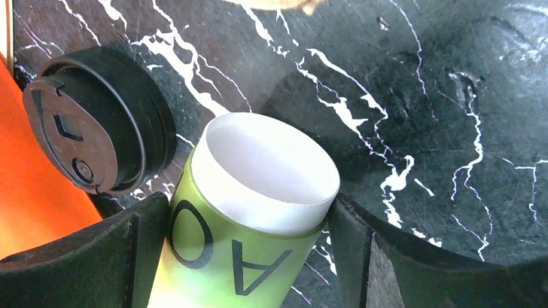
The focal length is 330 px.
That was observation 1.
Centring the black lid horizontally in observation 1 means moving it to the right.
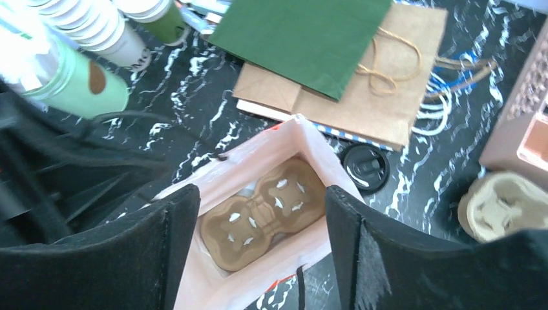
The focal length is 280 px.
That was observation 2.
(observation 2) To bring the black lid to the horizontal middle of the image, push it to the left.
